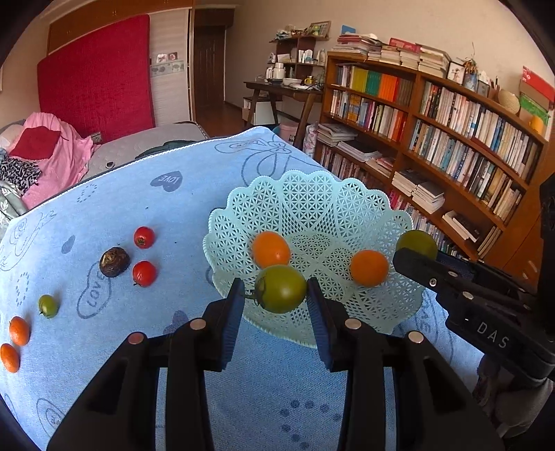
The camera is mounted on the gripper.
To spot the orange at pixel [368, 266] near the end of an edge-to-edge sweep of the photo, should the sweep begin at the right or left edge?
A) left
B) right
A) left
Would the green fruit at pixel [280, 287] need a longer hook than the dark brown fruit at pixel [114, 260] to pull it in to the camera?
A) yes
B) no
B) no
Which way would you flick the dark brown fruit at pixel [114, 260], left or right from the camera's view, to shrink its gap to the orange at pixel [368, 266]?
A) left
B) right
B) right
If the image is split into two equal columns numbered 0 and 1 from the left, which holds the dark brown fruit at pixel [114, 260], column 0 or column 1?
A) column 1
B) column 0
B) column 0
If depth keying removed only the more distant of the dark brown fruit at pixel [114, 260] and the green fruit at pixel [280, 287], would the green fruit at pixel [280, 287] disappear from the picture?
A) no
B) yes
A) no
